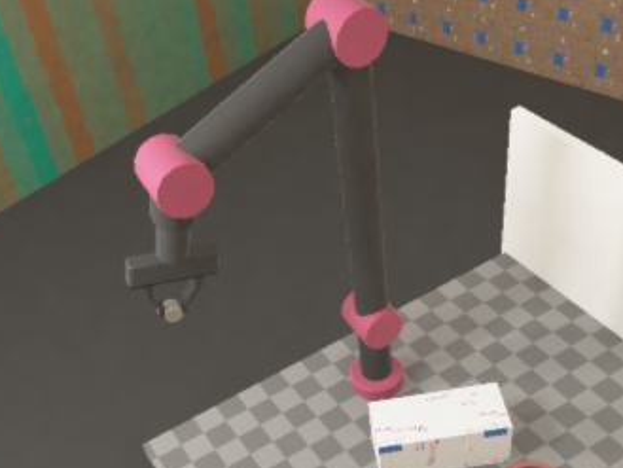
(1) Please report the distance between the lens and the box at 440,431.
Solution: Roughly 1.38 meters.
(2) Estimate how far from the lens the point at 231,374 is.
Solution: Roughly 2.90 meters.
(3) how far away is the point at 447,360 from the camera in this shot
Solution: Roughly 1.63 meters.
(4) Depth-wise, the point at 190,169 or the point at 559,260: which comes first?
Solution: The point at 190,169.
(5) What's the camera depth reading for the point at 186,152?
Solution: Roughly 1.08 meters.
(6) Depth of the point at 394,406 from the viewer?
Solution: Roughly 1.43 meters.
